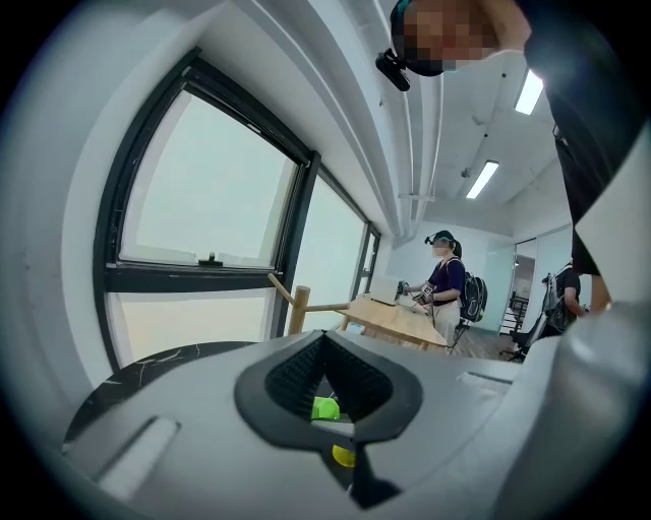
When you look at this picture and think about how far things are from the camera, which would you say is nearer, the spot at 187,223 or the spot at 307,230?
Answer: The spot at 187,223.
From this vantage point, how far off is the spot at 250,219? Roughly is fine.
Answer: About 781 millimeters.
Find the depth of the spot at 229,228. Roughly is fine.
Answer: About 686 millimeters.
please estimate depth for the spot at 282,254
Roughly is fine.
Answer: About 930 millimeters.
